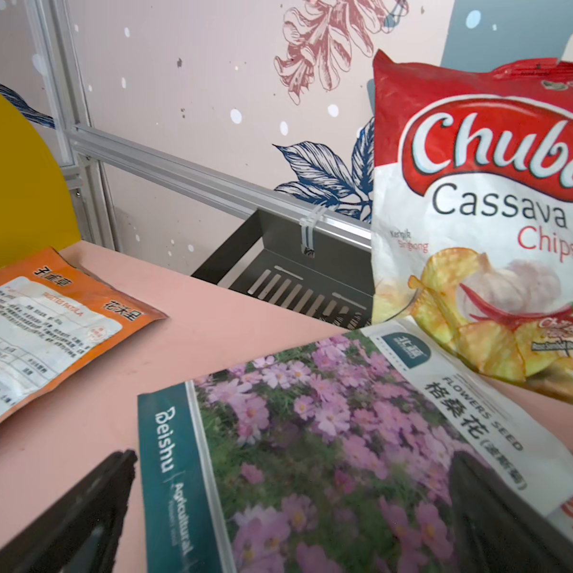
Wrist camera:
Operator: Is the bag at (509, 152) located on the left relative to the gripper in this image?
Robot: nope
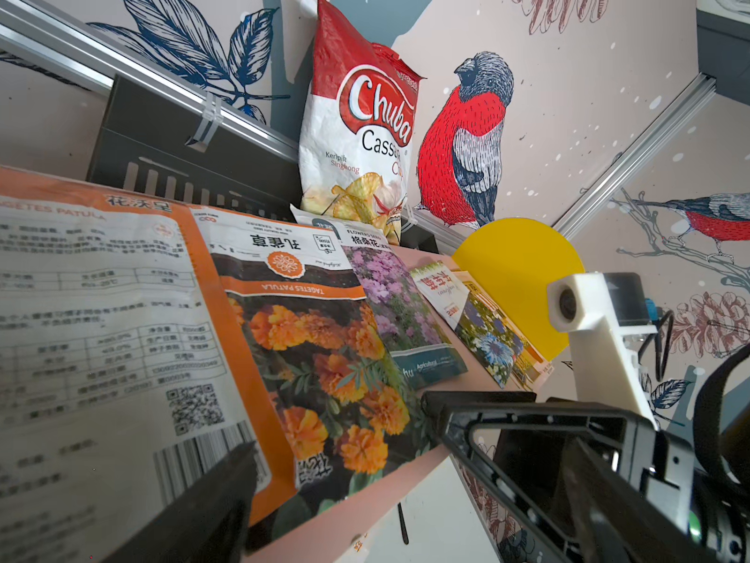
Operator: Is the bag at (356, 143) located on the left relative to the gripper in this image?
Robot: yep
